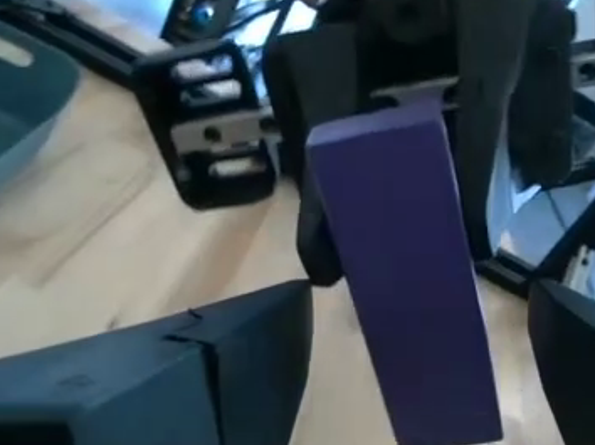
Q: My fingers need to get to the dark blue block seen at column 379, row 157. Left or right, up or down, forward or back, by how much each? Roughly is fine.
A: 1 centimeter to the left / 3 centimeters up / 0 centimeters back
